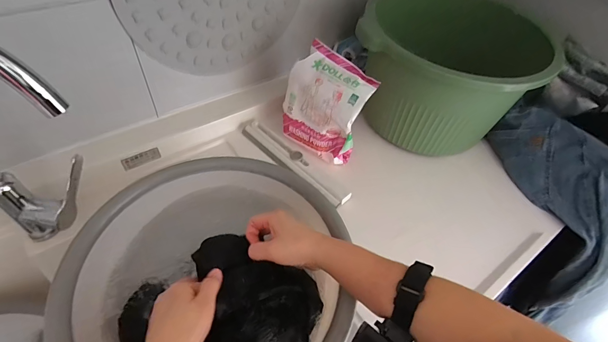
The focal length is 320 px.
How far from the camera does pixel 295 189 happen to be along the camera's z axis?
1.741ft

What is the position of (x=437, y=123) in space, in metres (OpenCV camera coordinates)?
(0.260, -0.092, 0.631)

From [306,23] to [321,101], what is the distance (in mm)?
236

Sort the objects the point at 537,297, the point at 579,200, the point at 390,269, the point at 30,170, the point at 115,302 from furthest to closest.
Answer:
the point at 537,297 > the point at 579,200 > the point at 30,170 > the point at 115,302 > the point at 390,269

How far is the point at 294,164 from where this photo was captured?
2.183 feet

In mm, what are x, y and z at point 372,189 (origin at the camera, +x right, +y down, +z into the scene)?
(170, 45, 801)

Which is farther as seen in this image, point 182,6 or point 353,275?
point 182,6

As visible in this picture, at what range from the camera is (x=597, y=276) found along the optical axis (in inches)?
25.03

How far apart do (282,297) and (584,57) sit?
0.78 metres

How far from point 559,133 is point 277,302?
25.41 inches

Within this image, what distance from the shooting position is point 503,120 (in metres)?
0.72

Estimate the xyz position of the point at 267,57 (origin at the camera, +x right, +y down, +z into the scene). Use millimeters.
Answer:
(-83, -259, 736)

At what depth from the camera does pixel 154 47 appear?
1.864ft

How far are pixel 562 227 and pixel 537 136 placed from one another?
0.19 metres

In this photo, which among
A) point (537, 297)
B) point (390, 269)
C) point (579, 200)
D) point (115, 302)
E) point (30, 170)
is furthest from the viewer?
point (537, 297)

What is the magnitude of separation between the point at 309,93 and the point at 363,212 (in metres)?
0.35

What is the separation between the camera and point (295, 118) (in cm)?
67.0

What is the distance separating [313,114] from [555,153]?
0.50 meters

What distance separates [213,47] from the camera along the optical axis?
2.090 ft

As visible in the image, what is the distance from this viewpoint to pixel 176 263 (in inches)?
19.28

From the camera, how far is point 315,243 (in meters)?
0.40

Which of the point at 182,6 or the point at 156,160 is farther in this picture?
the point at 156,160

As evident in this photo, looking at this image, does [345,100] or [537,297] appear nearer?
[345,100]
